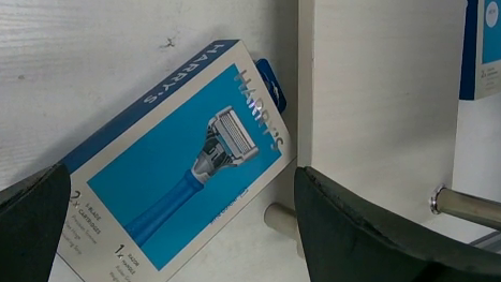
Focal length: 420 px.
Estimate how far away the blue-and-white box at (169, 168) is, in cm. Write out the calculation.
True size ≈ 18.5 cm
Opposite edges: (69, 264), (262, 80)
Size in pixels = √((262 − 69)² + (264 − 80)²) = 267 px
Distance = focal length × true size / size in pixels = 420 × 18.5 / 267 = 29.1 cm
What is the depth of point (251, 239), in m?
0.383
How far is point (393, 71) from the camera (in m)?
0.348
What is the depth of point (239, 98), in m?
0.310
